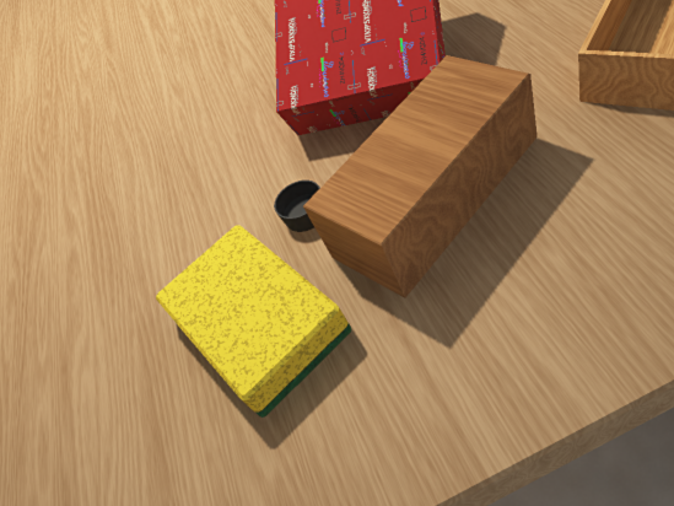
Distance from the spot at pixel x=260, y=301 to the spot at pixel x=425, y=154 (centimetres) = 12.3
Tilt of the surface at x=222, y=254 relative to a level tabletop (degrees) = 0
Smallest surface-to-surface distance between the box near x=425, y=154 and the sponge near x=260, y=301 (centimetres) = 2.6
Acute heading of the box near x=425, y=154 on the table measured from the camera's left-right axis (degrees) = 48
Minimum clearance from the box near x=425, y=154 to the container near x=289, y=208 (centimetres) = 2.6
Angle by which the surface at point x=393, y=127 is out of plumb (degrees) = 90
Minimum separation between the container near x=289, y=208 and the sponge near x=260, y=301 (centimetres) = 2.3
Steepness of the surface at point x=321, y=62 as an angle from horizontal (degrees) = 22
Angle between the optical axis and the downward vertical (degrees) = 42
